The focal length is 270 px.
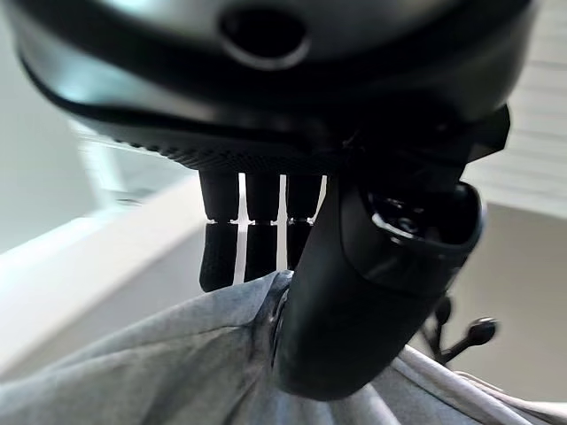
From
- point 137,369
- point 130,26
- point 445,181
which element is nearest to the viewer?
point 130,26

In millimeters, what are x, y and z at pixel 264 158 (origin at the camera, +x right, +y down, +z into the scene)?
(-9, -18, 75)

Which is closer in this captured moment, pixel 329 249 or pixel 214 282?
pixel 329 249

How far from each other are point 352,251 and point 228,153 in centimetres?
4.2

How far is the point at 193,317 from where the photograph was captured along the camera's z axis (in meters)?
0.119

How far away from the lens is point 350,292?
0.219 ft

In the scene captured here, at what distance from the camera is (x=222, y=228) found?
0.460 ft

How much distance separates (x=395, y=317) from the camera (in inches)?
2.69

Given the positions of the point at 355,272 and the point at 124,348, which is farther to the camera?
the point at 124,348

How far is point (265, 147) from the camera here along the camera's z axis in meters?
0.063

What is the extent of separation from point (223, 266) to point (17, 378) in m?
0.207

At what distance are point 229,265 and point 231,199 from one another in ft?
0.113

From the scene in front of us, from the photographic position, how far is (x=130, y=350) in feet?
0.358

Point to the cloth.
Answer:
(178,371)

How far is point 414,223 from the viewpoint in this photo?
0.197ft

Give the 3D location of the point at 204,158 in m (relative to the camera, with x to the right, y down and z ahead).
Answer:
(-0.027, -0.018, 0.078)

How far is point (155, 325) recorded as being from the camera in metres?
0.115

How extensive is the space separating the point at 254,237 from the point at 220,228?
0.019 metres
